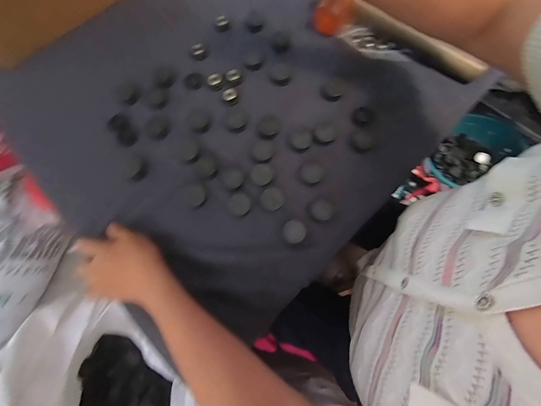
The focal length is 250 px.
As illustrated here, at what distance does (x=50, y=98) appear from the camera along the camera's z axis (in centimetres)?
46.1

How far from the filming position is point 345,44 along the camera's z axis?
430 mm

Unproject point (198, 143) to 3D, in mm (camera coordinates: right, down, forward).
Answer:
(-116, -96, 397)

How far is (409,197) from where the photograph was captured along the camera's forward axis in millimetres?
741

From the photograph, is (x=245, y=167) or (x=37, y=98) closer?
(x=245, y=167)

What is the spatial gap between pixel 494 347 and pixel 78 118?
0.674 metres

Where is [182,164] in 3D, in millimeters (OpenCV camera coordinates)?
(-140, -61, 388)

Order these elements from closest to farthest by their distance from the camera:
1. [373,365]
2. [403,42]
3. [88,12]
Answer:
[373,365], [403,42], [88,12]

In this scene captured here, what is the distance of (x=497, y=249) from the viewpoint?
18.3cm

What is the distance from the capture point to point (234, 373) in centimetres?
24.8

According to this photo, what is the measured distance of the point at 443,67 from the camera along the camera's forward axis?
1.337ft

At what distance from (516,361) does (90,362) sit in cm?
70.3

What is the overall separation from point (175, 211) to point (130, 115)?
204mm

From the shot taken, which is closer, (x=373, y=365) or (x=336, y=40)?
(x=373, y=365)

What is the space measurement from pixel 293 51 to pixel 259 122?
0.156m

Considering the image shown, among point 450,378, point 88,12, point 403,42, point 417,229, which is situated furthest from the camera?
point 88,12

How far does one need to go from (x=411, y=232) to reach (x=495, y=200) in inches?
3.32

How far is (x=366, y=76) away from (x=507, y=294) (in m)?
0.373

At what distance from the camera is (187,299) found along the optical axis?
1.000ft

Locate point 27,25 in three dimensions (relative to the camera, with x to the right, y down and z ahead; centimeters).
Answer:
(-42.1, -30.7, 42.5)

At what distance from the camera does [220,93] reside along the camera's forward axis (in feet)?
1.404

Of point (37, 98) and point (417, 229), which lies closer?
point (417, 229)

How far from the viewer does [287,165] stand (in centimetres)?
38.1
